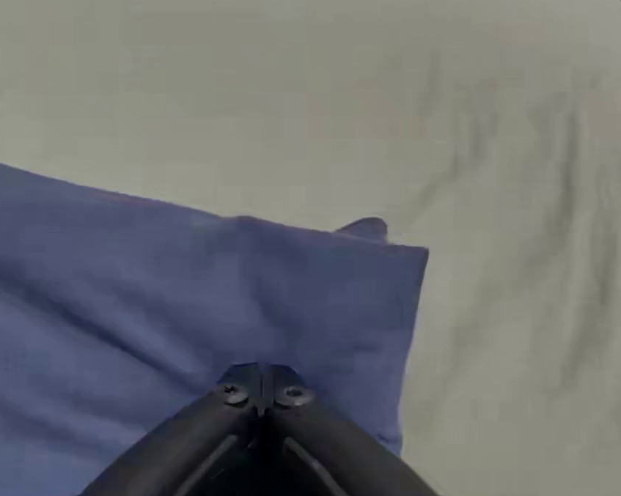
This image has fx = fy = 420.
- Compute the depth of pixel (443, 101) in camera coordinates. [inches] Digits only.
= 9.6
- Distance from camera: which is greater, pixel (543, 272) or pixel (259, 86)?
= pixel (259, 86)
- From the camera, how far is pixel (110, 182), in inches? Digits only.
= 7.1
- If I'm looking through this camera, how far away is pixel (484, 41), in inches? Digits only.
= 13.0
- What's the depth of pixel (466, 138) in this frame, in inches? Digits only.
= 8.6
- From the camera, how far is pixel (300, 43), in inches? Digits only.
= 11.6
